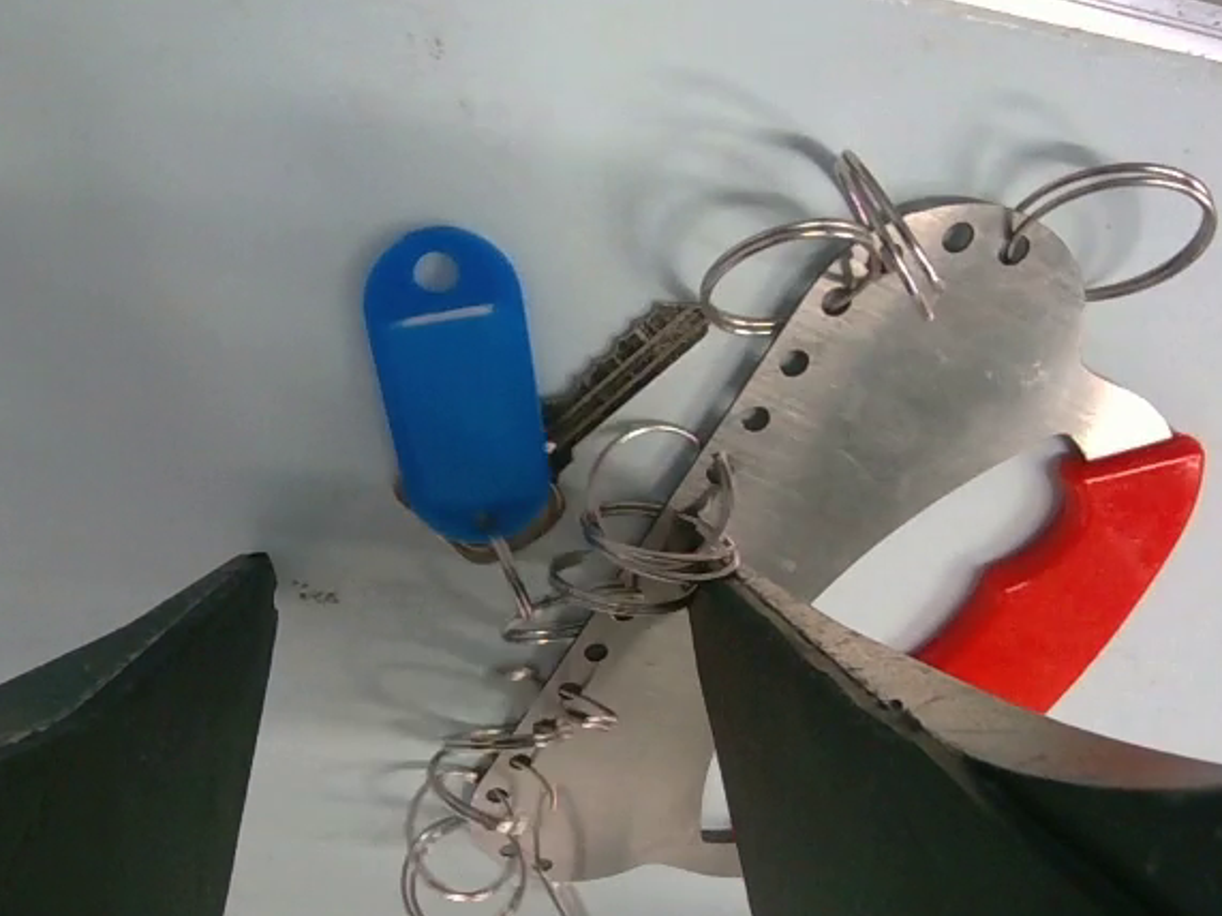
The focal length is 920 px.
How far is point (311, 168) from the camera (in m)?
0.116
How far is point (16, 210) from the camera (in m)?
0.117
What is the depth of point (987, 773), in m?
0.066
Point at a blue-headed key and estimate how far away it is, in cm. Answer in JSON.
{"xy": [444, 294], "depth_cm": 12.1}
